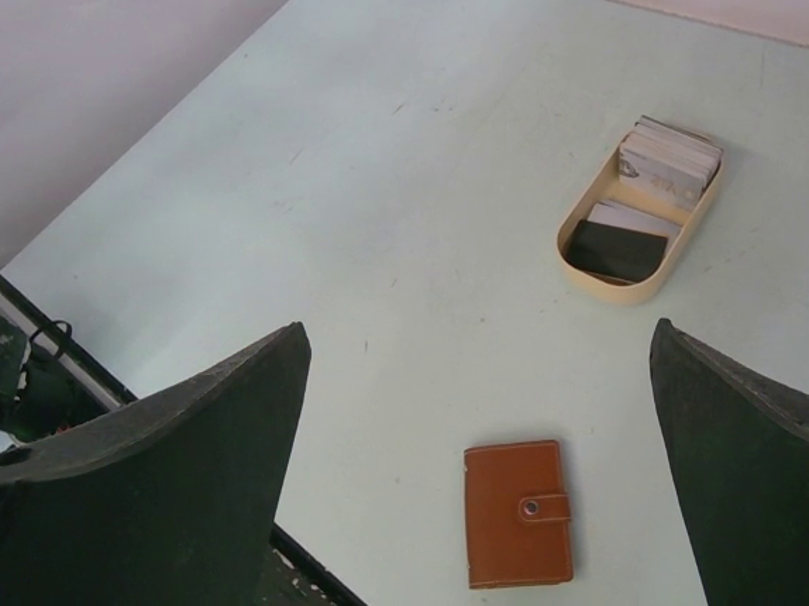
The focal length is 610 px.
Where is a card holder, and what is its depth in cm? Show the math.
Location: (517, 513)
Opposite edges: (466, 517), (570, 511)
Apparent size = √((570 - 466)² + (517 - 511)²) = 104 px
Real size ≈ 8.1 cm
Depth = focal length · real size / apparent size = 610 · 8.1 / 104 = 47.5 cm
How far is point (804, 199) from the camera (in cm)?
57.3
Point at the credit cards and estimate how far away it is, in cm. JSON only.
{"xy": [668, 159], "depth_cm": 55.9}
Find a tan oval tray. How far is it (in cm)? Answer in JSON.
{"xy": [615, 292], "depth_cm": 53.5}
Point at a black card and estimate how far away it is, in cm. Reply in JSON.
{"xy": [615, 255], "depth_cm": 56.2}
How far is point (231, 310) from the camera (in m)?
0.644
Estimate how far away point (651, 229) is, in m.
0.574
